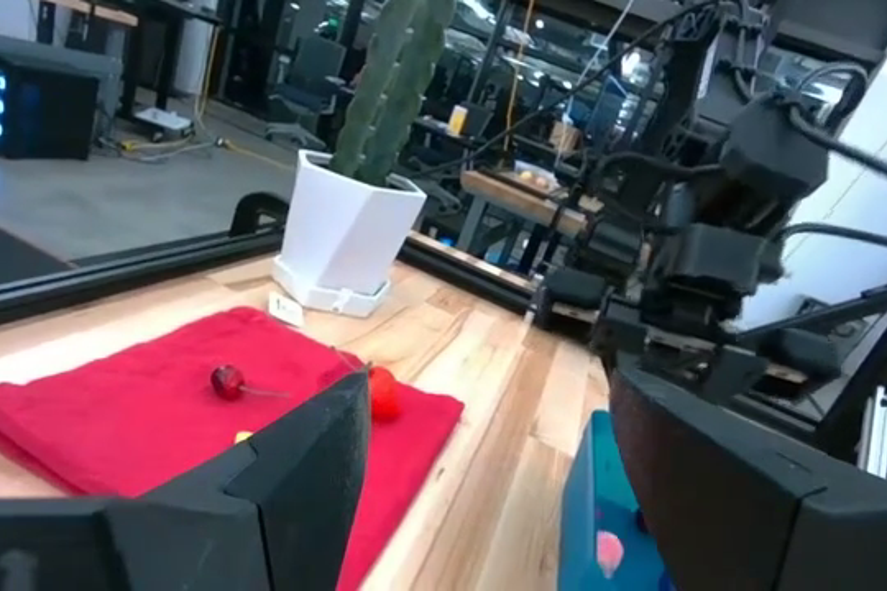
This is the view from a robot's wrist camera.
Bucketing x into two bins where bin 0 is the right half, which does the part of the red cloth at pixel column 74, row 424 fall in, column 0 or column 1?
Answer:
Column 1
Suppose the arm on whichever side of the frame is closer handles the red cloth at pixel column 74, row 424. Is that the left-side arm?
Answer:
Yes
